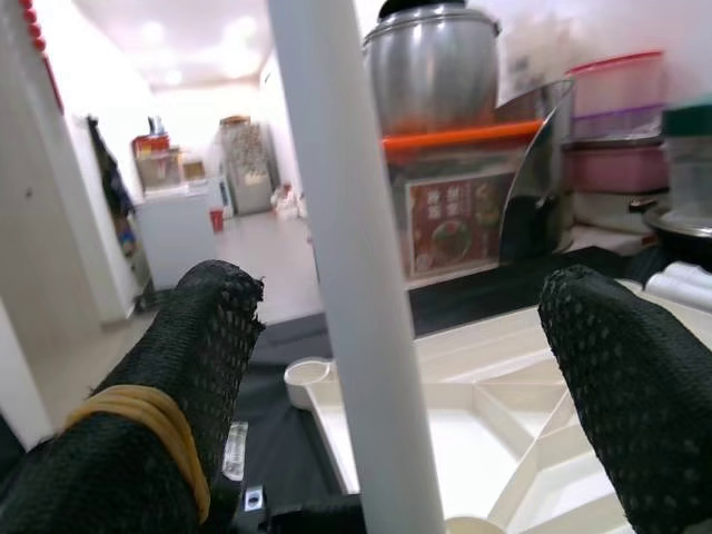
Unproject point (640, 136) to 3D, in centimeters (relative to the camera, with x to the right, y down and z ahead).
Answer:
(57.6, -25.3, 91.3)

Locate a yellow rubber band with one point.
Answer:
[139, 416]

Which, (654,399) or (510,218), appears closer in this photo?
(654,399)

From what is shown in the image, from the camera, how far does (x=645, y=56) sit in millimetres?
992

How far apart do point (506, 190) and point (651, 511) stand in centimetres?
91.0

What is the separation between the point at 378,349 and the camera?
0.093m

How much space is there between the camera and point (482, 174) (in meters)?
0.901

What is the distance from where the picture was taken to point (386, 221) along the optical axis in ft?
0.346

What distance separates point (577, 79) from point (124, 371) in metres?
1.198

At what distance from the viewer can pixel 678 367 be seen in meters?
0.064

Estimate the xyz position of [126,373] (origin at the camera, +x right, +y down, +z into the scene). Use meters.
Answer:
(-0.033, 0.016, 0.063)

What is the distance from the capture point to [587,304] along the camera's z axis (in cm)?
8.1

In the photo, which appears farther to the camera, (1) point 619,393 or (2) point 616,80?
(2) point 616,80

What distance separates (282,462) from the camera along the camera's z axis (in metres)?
0.439

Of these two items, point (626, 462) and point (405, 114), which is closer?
point (626, 462)

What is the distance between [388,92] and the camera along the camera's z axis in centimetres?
92.1

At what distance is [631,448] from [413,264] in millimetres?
843

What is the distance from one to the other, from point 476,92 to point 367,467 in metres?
0.941
